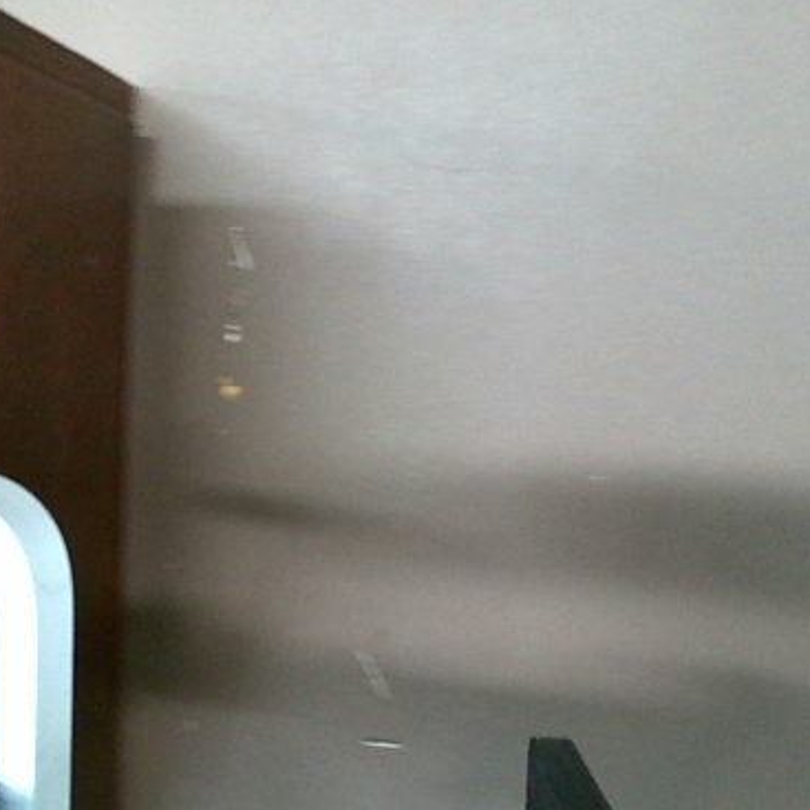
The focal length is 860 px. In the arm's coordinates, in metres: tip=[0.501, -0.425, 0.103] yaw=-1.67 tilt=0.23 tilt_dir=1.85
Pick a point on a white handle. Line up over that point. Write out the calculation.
White handle: pixel (27, 711)
Spot straight below the gripper: (376, 565)
Error right in the picture ≈ -0.030 m
Error up in the picture ≈ 0.023 m, ignoring height (the point only appears below the landing spot because of the viewpoint)
Picture right, in the arm's axes = (cos(yaw), sin(yaw)) = (cos(-1.67), sin(-1.67)) = (-0.099, -0.995)
Picture up, in the arm's axes = (-sin(yaw), cos(yaw)) = (0.995, -0.099)
Move = error right × picture right + error up × picture up = -0.030 × (-0.099, -0.995) + 0.023 × (0.995, -0.099) = (0.026, 0.028) m
New position = tip + move = (0.501, -0.425) + (0.026, 0.028) = (0.527, -0.397) m
Length of the move = √(0.026² + 0.028²) = 0.038 m
Lined up before moving (within 0.02 m)? 0.038 ≥ 0.02, so no
